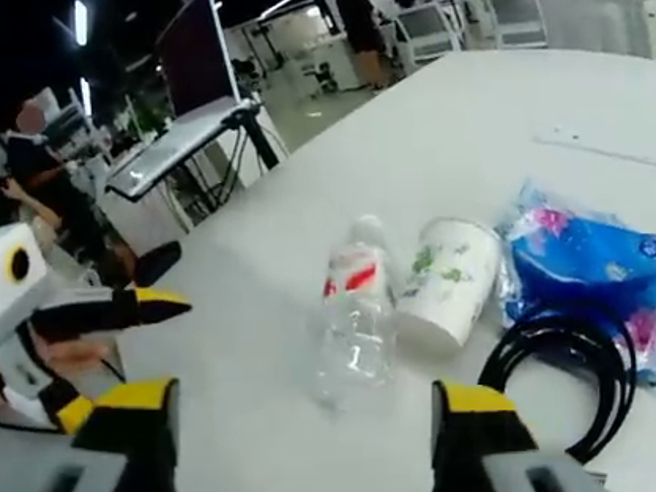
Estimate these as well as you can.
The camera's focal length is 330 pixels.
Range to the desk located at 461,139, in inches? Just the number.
17.8

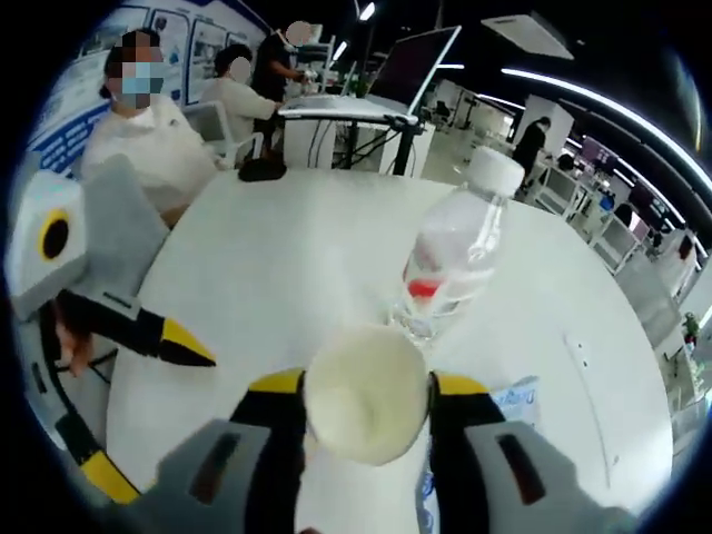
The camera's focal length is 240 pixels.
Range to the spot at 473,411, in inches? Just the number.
2.8

